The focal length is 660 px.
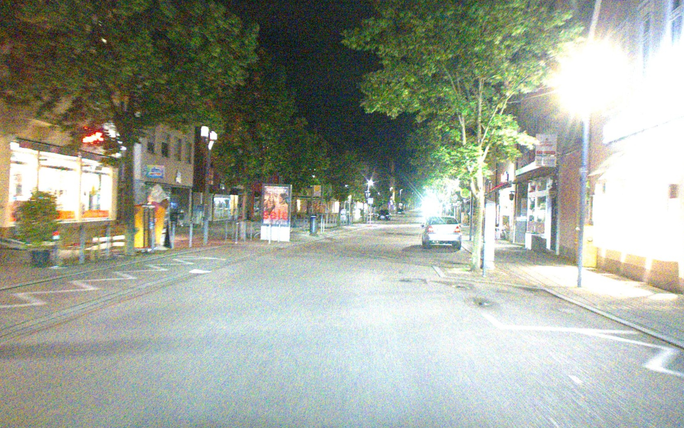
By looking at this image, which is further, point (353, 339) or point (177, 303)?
point (177, 303)

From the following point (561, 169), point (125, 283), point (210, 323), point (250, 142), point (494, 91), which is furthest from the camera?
point (250, 142)

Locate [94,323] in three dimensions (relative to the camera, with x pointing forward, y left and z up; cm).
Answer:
(860, 321, -136)

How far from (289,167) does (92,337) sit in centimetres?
3502

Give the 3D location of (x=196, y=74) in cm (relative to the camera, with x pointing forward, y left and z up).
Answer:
(1767, 390, 357)

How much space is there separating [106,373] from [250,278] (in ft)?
28.2

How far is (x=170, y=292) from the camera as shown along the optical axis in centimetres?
1187

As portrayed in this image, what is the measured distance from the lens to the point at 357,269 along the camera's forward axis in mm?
17927

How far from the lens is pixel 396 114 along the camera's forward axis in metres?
17.0

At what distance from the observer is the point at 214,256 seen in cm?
2093

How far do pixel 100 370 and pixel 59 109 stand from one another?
1819cm

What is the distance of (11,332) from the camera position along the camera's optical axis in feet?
26.1

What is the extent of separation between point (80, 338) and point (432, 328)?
14.7 ft

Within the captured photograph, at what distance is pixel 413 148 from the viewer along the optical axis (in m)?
41.9

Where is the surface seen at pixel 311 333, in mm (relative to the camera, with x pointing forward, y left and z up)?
(8338, 382, -1435)

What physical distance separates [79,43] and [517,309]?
1104cm

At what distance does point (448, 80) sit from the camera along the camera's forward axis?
18.0 meters

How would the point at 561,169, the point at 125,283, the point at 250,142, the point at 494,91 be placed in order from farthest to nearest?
the point at 250,142 > the point at 561,169 > the point at 494,91 > the point at 125,283

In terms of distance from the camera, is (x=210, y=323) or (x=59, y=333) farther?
(x=210, y=323)

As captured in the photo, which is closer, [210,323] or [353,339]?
[353,339]

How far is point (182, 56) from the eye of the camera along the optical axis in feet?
57.6

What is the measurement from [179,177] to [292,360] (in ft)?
120

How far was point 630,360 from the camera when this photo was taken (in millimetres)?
7415
